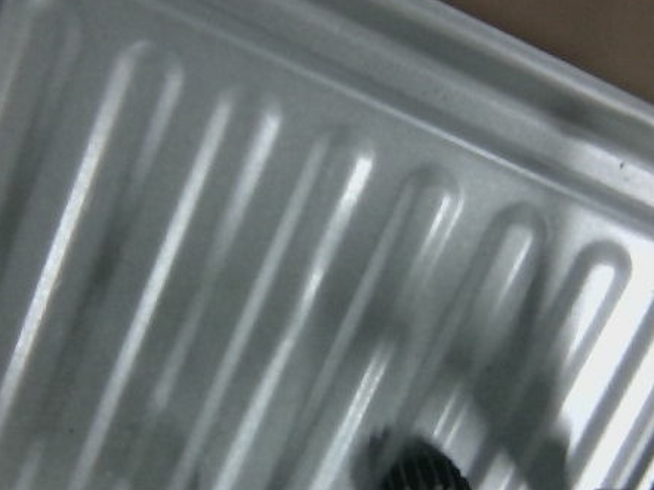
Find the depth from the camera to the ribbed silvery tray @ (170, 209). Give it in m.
0.141m
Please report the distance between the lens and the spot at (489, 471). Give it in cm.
15.3cm
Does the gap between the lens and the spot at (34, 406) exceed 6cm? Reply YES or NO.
YES
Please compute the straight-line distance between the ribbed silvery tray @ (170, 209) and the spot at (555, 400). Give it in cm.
9.3cm
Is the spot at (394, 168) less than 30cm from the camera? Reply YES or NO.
YES
